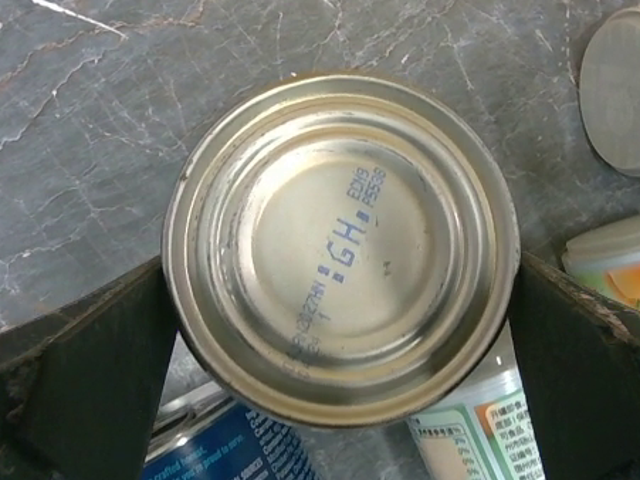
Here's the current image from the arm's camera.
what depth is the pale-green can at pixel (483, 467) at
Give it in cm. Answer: 17.1 cm
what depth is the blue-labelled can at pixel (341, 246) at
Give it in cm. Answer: 12.9 cm
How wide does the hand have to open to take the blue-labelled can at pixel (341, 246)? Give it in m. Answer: 0.081 m
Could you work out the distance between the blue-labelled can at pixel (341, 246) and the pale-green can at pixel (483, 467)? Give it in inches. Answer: 3.7 in
